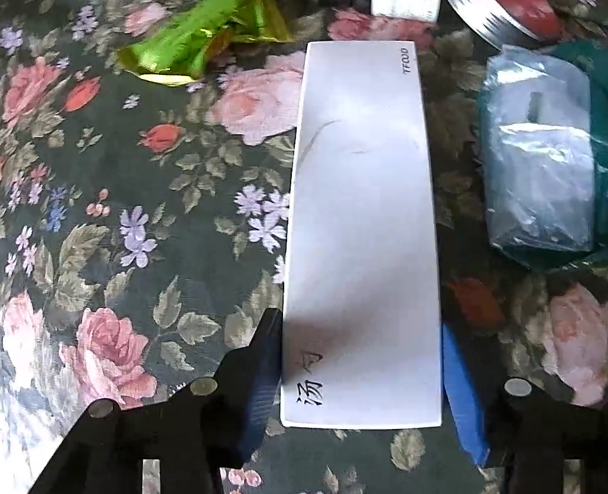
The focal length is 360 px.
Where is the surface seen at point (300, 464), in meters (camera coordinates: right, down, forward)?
(-0.004, 0.077, 0.112)

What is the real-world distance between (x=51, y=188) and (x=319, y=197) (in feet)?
0.507

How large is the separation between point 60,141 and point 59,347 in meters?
0.116

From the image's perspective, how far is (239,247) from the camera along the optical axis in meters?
0.138

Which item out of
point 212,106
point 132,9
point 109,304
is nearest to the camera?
point 109,304

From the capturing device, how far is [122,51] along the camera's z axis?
0.164 m

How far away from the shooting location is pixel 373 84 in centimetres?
13.4

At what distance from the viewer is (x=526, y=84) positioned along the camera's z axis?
4.26 inches

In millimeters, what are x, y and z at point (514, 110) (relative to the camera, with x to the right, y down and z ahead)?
(76, -51, 111)

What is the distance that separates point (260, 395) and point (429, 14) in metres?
0.186

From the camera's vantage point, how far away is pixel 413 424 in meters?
0.095

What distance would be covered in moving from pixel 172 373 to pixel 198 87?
13.3cm

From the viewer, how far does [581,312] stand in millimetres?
110

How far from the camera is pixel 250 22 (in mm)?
163

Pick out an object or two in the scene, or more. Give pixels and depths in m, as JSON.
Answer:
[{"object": "long flat white cardboard box", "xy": [361, 230], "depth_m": 0.115}, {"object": "desk", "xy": [66, 224], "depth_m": 0.156}, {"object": "crumpled shiny green wrapper", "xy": [202, 35], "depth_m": 0.155}, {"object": "red lid", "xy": [503, 0], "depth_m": 0.121}]

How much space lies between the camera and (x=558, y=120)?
9.9cm

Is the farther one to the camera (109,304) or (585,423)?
(109,304)

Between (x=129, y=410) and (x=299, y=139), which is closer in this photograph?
(x=129, y=410)
